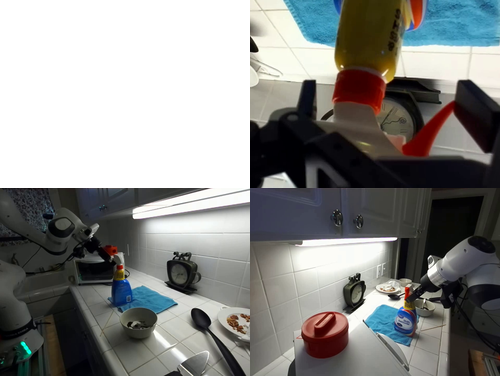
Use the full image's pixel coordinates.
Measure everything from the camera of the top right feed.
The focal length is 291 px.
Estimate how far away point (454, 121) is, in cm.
59.1
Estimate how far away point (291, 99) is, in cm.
74.0
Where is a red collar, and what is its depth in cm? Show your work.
Pixel: (359, 90)
Edges: (335, 83), (384, 96)
Span in pixels = √((384 − 335)² + (96 − 83)²) = 51 px
Actual span ≈ 3.1 cm
Distance = focal length × actual span / span in pixels = 291 × 3.1 / 51 = 17.7 cm
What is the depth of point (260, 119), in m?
0.738
